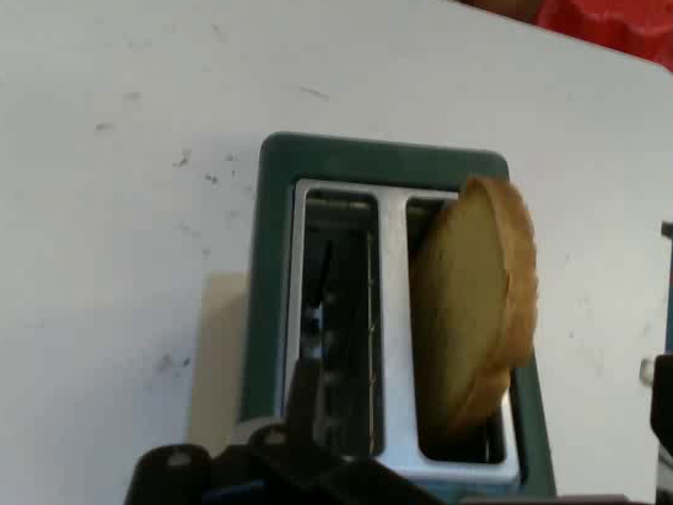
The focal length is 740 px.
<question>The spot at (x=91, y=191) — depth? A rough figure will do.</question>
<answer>~52cm</answer>
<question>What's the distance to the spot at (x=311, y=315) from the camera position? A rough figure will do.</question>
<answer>~41cm</answer>
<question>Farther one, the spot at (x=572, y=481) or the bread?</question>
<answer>the spot at (x=572, y=481)</answer>
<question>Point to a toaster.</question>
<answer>(x=273, y=323)</answer>
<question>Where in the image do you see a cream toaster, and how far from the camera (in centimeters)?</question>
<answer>The camera can't see the cream toaster from here.</answer>
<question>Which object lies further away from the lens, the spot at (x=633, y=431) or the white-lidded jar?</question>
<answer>This photo doesn't show any white-lidded jar.</answer>
